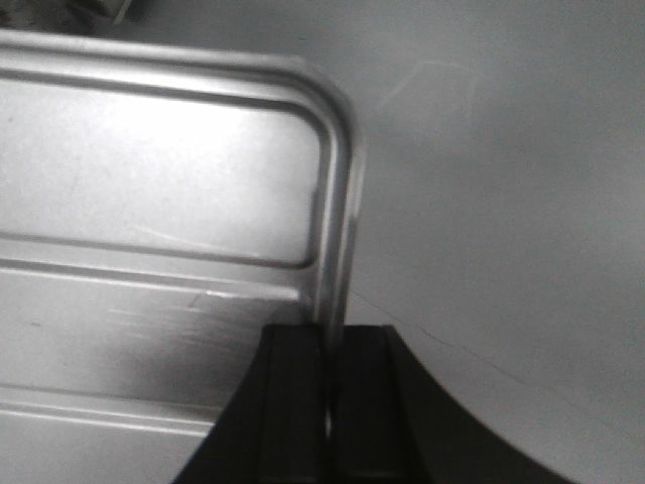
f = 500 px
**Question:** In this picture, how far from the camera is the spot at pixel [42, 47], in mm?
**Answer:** Approximately 105 millimetres.

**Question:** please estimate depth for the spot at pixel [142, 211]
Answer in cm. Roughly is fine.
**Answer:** Approximately 12 centimetres.

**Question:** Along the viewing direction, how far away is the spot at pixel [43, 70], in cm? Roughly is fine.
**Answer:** Approximately 11 centimetres.

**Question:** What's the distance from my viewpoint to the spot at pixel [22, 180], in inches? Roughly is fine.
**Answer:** Approximately 5 inches.

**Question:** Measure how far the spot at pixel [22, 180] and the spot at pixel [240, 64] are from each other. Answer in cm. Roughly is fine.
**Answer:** Approximately 6 centimetres.

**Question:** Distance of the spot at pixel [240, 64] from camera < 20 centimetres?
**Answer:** Yes.

